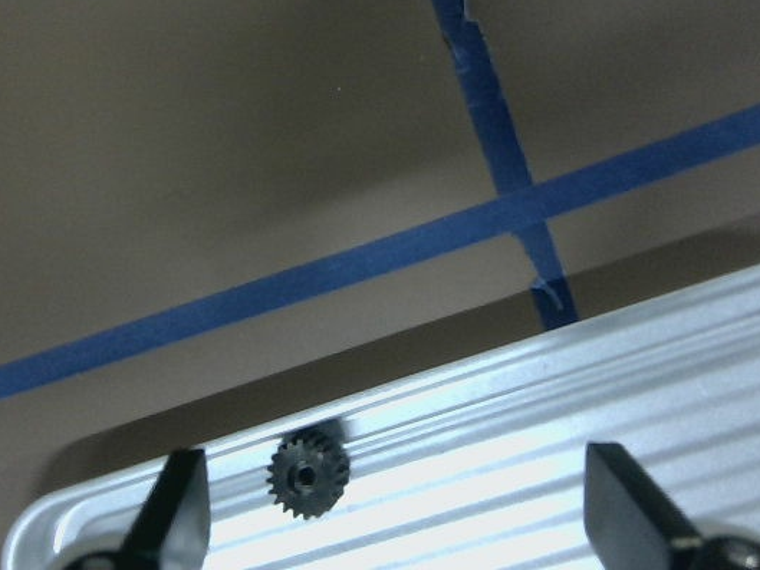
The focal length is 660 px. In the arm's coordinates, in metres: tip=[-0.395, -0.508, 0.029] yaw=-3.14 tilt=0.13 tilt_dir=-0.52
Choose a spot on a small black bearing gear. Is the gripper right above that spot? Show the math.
Small black bearing gear: pixel (309, 470)
Spot straight below the gripper: (398, 431)
Error right in the picture ~ -0.024 m
Error up in the picture ~ -0.010 m
Picture right, in the arm's axes = (cos(yaw), sin(yaw)) = (cos(-3.14), sin(-3.14)) = (-1.000, -0.002)
Picture up, in the arm's axes = (-sin(yaw), cos(yaw)) = (0.002, -1.000)
Move = error right * picture right + error up * picture up = -0.024 * (-1.000, -0.002) + (-0.010) * (0.002, -1.000) = (0.024, 0.010) m
New position = tip + move = (-0.395, -0.508) + (0.024, 0.010) = (-0.371, -0.498) m
Distance to move = sqrt(0.024**2 + 0.010**2) = 0.026 m
Lined up (within 0.02 m)? 0.026 >= 0.02, so no
